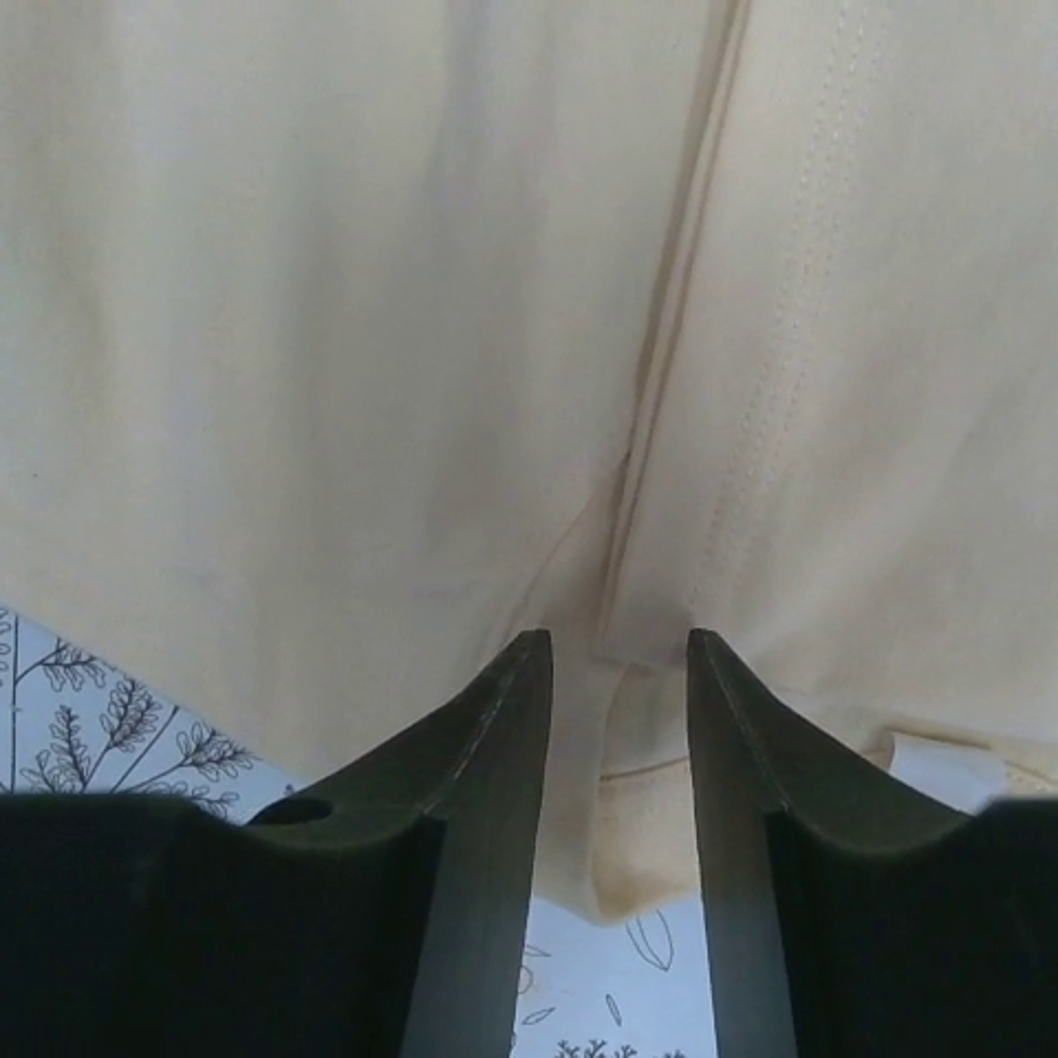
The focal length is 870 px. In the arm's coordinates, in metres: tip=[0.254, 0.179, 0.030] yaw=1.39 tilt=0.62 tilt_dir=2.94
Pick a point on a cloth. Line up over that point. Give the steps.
Cloth: at (876, 340)
Going straight down, the gripper lands at: (616, 619)
Offset right in the image: about 0.045 m
Offset up in the image: about 0.052 m
Image right, in the arm's axes = (cos(yaw), sin(yaw)) = (cos(1.39), sin(1.39)) = (0.180, 0.984)
Image up, in the arm's axes = (-sin(yaw), cos(yaw)) = (-0.984, 0.180)
Move = offset right * image right + offset up * image up = 0.045 * (0.180, 0.984) + 0.052 * (-0.984, 0.180) = (-0.043, 0.054) m
Target = tip + move = (0.254, 0.179) + (-0.043, 0.054) = (0.211, 0.233) m
Length of the move = sqrt((-0.043)^2 + 0.054^2) = 0.069 m
Lined up before moving (within 0.02 m)? 0.069 >= 0.02, so no
